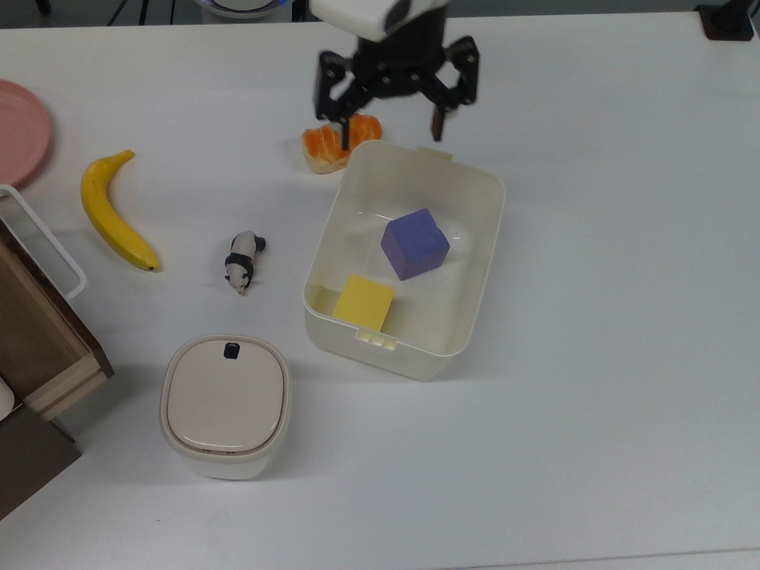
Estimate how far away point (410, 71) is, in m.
0.625
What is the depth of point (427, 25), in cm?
56.7
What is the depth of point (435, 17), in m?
0.565
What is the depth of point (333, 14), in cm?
52.4
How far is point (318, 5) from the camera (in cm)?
52.9
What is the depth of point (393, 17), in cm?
52.2
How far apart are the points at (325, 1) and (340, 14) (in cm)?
1.5
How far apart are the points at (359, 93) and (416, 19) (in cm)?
9.9
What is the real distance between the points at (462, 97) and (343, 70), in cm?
11.8
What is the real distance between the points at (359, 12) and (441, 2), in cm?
9.8
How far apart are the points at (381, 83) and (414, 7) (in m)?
0.099
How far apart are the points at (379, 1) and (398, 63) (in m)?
0.089
